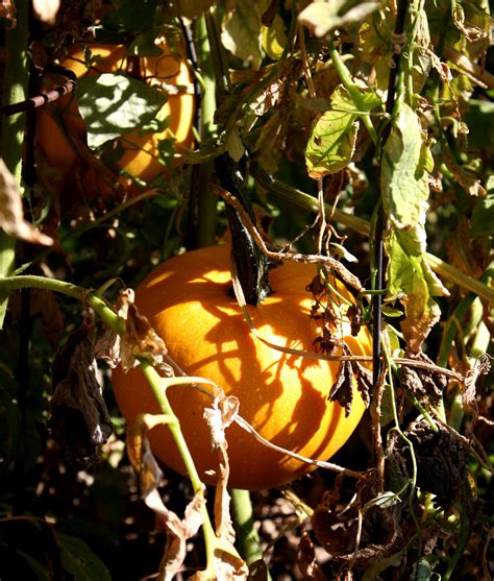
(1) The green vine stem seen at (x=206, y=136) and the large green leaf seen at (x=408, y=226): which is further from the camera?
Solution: The green vine stem.
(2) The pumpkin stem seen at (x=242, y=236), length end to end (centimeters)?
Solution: 14 centimeters.
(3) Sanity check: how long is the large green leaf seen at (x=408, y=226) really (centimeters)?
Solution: 19 centimeters.
